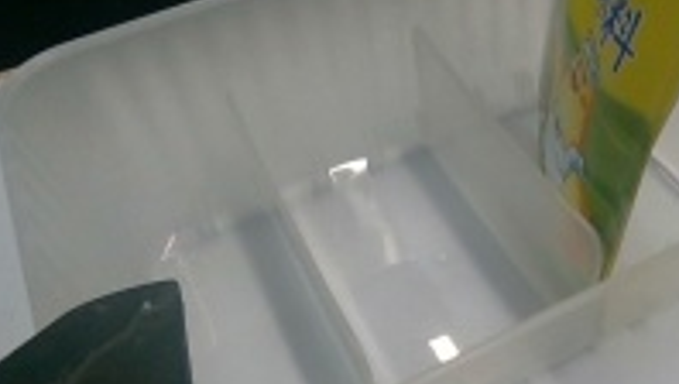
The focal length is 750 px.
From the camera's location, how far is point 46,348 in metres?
0.08

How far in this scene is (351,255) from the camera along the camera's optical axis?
0.30 metres

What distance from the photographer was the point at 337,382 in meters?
0.27

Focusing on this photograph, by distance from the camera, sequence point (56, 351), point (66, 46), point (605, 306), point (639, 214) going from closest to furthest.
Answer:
point (56, 351) < point (605, 306) < point (66, 46) < point (639, 214)

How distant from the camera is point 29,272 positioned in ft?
0.66

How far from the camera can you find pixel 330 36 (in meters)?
0.29

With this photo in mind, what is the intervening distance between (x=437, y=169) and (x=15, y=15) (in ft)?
3.55

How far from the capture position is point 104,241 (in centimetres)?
28.1

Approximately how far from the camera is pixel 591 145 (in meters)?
0.21

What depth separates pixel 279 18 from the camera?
0.28 metres

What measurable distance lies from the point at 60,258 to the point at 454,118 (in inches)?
5.62

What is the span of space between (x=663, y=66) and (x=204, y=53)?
6.59 inches

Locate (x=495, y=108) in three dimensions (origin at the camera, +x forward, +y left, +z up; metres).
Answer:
(0.339, -0.072, 0.038)

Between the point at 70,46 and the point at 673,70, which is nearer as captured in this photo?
the point at 673,70

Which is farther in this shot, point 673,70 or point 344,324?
point 344,324

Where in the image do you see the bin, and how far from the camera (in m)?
(108,180), 0.286 m

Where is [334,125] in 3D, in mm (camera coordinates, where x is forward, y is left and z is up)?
(316, 1, 27)

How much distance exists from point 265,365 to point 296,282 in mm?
37
